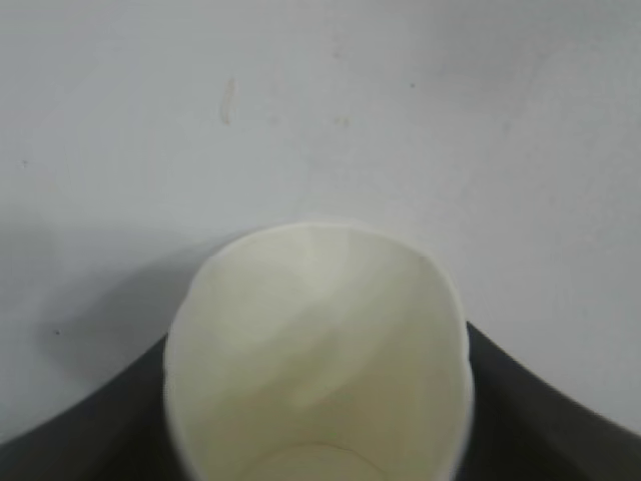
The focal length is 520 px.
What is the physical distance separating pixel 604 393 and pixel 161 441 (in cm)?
16.3

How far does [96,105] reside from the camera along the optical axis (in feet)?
0.512

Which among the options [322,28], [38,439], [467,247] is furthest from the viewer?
[467,247]

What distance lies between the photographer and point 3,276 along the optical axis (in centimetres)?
19.0

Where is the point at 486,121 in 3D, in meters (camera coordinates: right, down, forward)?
(0.049, -0.032, 0.159)

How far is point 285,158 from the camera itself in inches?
6.30

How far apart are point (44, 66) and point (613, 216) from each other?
0.179 metres

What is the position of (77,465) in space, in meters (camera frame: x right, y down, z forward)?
(-0.030, 0.029, 0.063)

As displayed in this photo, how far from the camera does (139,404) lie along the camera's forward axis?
81 mm

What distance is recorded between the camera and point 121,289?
0.184m

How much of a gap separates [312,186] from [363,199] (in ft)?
0.054

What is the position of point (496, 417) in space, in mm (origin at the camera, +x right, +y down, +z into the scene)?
(27, 30, 83)

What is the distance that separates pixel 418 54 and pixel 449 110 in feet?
0.063

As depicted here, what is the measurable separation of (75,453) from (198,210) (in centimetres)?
10.6

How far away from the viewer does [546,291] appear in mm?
176

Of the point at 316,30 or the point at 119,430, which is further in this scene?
the point at 316,30

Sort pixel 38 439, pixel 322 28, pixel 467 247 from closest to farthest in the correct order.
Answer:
pixel 38 439
pixel 322 28
pixel 467 247

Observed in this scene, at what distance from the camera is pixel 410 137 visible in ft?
0.525

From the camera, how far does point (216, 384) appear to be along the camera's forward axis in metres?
0.121

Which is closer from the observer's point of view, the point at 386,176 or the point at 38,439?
the point at 38,439

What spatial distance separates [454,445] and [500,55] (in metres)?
0.108

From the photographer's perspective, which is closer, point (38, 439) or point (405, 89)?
point (38, 439)

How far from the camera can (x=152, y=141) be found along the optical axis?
159 mm
